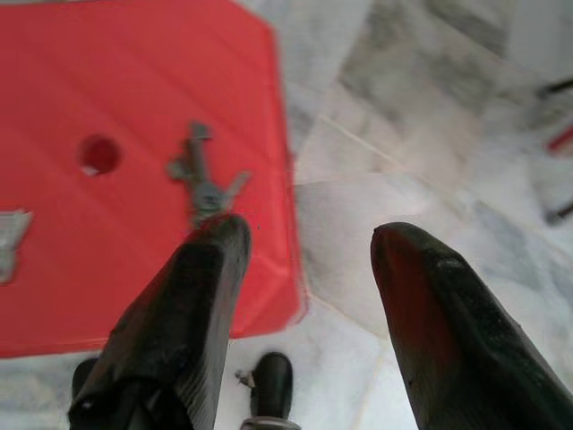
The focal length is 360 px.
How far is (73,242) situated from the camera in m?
0.231

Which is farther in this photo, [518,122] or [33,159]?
[518,122]

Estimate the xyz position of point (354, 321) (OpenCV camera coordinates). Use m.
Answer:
(0.128, 0.199, 0.653)

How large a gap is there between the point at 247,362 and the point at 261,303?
0.459 metres

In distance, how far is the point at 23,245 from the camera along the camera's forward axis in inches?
9.08

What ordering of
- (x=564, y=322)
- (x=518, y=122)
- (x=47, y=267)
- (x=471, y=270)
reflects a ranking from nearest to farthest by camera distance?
1. (x=471, y=270)
2. (x=47, y=267)
3. (x=564, y=322)
4. (x=518, y=122)

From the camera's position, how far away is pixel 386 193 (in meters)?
0.703

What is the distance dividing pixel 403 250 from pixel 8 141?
27.7cm

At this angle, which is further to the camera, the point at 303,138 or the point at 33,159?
the point at 303,138

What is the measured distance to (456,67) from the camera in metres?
0.806

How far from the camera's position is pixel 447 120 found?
0.773 meters

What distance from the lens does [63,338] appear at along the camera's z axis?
0.221 metres

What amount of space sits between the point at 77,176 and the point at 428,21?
2.809 ft

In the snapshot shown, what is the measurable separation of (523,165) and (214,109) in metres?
0.761

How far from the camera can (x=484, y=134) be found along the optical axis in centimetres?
77.7

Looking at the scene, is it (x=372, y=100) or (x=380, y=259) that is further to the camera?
(x=372, y=100)

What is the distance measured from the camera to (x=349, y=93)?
2.479 ft

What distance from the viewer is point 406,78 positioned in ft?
2.579

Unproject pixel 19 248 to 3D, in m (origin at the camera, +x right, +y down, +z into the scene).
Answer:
(-0.171, 0.024, 0.230)

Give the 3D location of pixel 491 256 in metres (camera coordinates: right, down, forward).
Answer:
(0.398, 0.086, 0.683)

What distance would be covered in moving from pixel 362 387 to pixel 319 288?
187mm

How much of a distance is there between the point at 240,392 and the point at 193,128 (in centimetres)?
53.0

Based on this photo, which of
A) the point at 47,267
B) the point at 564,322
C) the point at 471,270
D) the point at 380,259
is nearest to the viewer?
the point at 471,270
